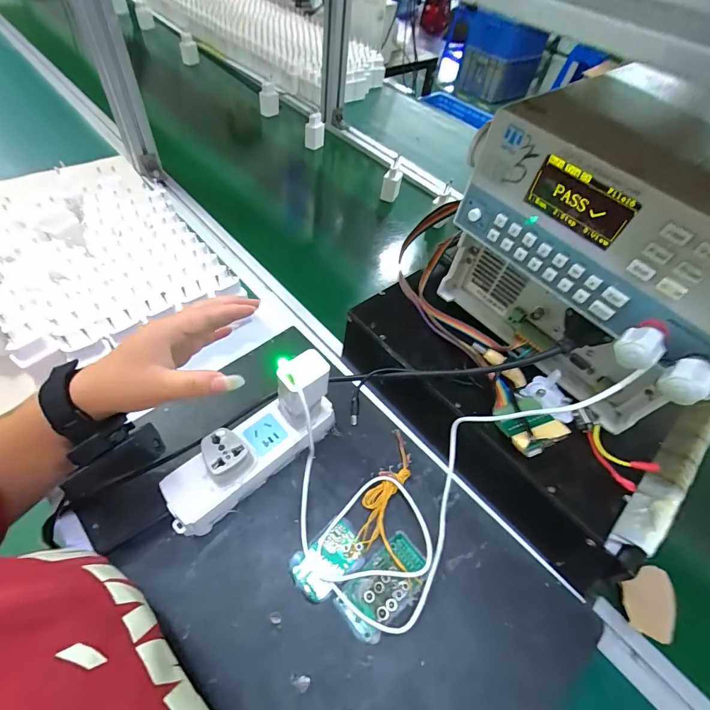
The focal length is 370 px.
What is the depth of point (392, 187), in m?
0.69
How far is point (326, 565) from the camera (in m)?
0.33
